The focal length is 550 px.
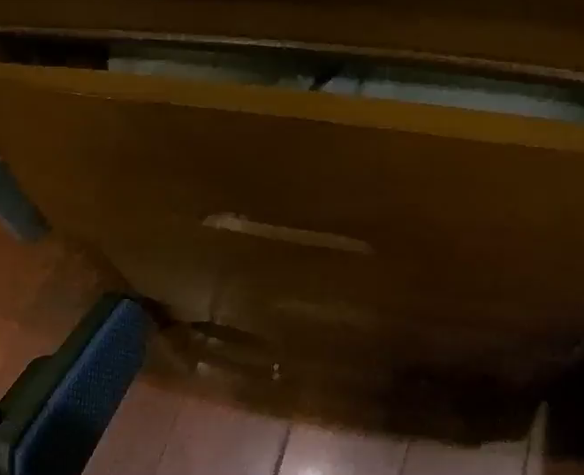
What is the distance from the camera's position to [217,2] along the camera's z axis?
0.612 feet

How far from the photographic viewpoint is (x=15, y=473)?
0.069 meters

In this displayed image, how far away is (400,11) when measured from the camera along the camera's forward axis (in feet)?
0.547

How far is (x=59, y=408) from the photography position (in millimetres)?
84
